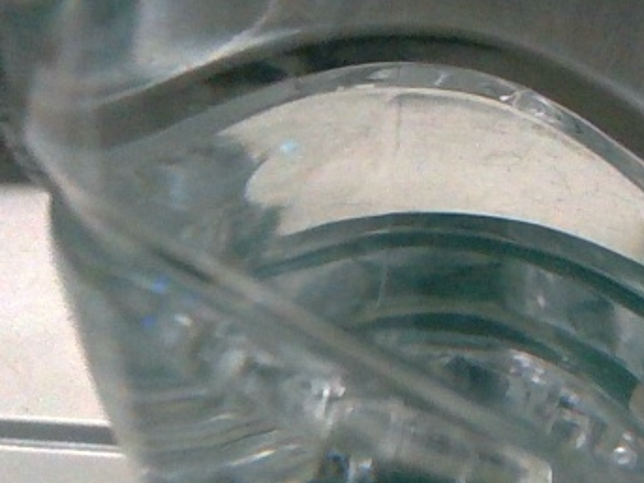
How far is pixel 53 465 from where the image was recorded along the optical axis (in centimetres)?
26.5

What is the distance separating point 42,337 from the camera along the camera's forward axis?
28.7 cm

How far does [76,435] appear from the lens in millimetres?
261

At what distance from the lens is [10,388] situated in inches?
10.74
